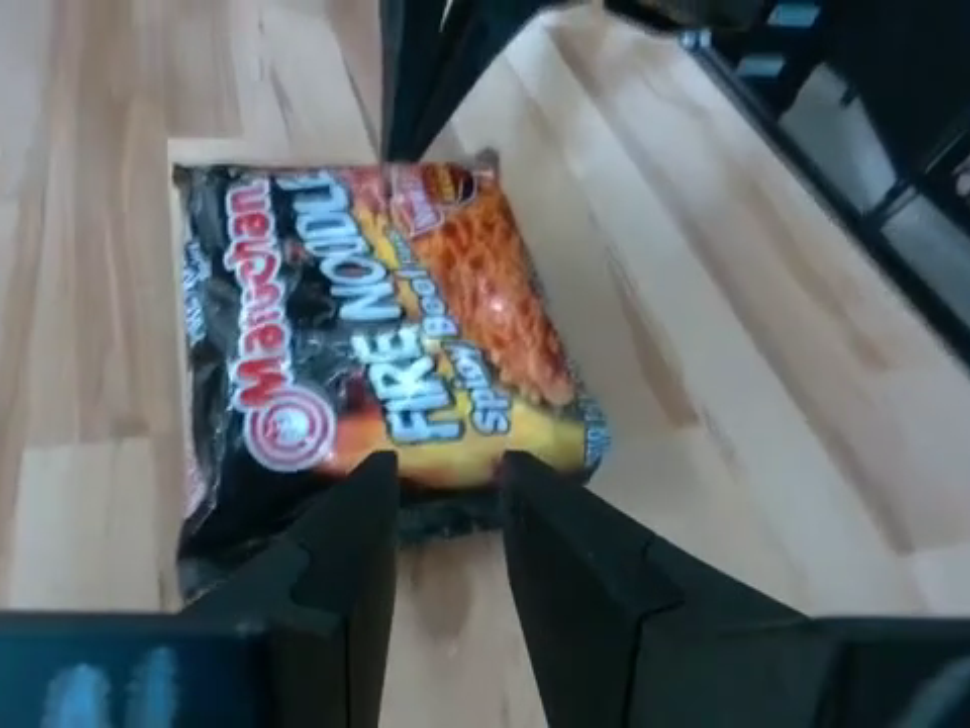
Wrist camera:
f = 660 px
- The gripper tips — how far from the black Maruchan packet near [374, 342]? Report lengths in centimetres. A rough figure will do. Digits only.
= 8
